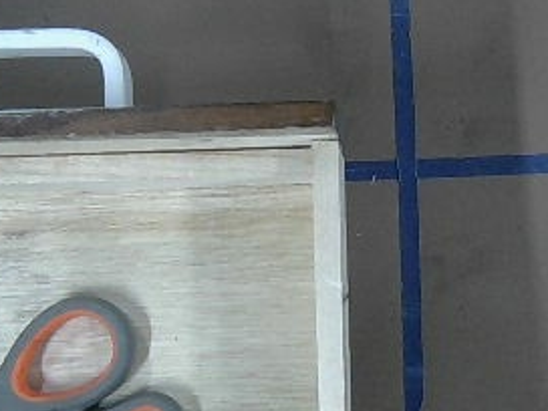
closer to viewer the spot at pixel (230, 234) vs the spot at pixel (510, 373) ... The spot at pixel (230, 234)
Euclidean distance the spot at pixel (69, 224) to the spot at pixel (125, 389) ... 6.8 cm
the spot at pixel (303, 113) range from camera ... 30.5 cm
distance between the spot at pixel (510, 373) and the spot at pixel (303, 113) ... 22.9 cm
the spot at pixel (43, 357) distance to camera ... 37.4 cm
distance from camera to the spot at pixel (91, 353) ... 37.3 cm
